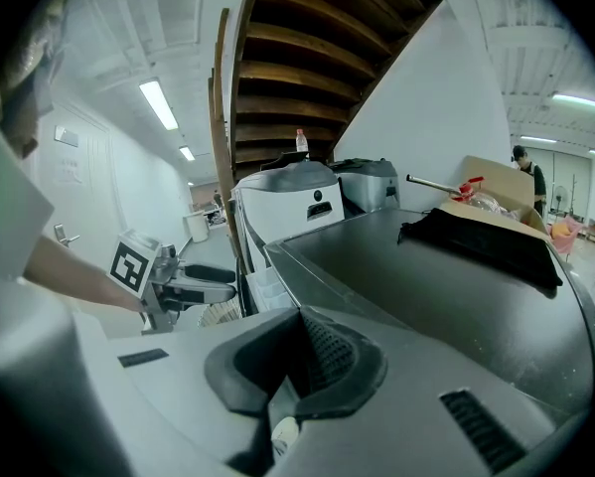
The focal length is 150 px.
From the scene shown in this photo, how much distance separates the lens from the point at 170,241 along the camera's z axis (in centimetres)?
257.1

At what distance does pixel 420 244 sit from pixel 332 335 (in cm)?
29.2

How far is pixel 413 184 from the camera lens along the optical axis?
1062 millimetres

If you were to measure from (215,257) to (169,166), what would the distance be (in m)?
2.70

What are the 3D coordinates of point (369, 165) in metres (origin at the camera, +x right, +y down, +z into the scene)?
(0.499, -0.511, 0.921)

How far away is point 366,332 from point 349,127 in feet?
6.07

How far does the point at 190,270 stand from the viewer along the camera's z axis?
0.24 metres

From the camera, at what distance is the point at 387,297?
0.16m

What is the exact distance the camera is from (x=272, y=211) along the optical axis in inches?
24.45

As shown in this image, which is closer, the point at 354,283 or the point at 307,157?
the point at 354,283

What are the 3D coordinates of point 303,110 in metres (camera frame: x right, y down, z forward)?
(0.043, -1.119, 1.071)

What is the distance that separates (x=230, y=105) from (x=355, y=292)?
1.29 m

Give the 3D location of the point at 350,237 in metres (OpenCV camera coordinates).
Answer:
(0.125, -0.003, 0.346)

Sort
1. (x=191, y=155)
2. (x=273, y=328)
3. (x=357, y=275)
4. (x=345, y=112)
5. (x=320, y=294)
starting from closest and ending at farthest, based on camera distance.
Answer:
(x=273, y=328) < (x=320, y=294) < (x=357, y=275) < (x=345, y=112) < (x=191, y=155)

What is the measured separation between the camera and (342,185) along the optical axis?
1.11 metres

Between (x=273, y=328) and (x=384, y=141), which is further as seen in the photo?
(x=384, y=141)

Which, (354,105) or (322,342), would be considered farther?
(354,105)

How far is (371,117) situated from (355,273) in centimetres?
161.5

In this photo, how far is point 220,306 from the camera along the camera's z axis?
33.57 inches

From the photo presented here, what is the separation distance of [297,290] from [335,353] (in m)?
0.13

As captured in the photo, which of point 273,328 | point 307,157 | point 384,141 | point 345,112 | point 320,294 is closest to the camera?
point 273,328

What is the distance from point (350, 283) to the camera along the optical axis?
0.19 metres

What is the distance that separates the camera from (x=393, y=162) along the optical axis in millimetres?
1130
